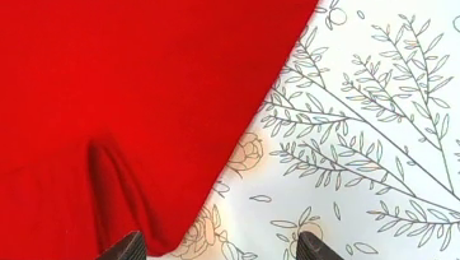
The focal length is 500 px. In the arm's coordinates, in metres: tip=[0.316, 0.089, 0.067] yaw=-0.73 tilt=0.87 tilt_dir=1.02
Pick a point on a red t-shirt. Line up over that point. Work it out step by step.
Red t-shirt: pixel (52, 45)
Going straight down, the gripper lands at: (251, 223)
Offset right in the picture ≈ -0.088 m
Offset up in the picture ≈ 0.077 m
Picture right, in the arm's axes = (cos(yaw), sin(yaw)) = (cos(-0.73), sin(-0.73)) = (0.745, -0.667)
Picture up, in the arm's axes = (-sin(yaw), cos(yaw)) = (0.667, 0.745)
Move = offset right × picture right + offset up × picture up = -0.088 × (0.745, -0.667) + 0.077 × (0.667, 0.745) = (-0.014, 0.116) m
Target = tip + move = (0.316, 0.089) + (-0.014, 0.116) = (0.302, 0.205) m
Distance to move = √((-0.014)² + 0.116²) = 0.117 m
Lined up before the move (within 0.02 m)? 0.117 ≥ 0.02, so no
